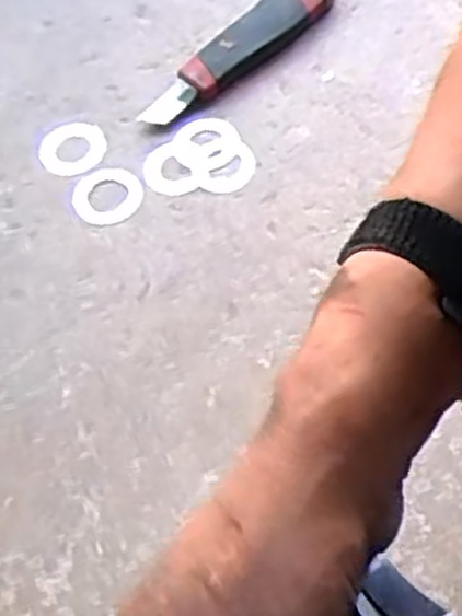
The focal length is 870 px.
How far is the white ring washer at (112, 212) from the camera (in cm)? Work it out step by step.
Edge pixels: (71, 196), (144, 196)
True span ≈ 4.5 cm
Apparent span = 144 − 71 = 73 px
Distance = focal length × true span / apparent span = 870 × 4.5 / 73 = 53.6 cm
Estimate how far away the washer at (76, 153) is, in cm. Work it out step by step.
Edge pixels: (38, 149), (107, 149)
True span ≈ 4.5 cm
Apparent span = 107 − 38 = 69 px
Distance = focal length × true span / apparent span = 870 × 4.5 / 69 = 56.7 cm
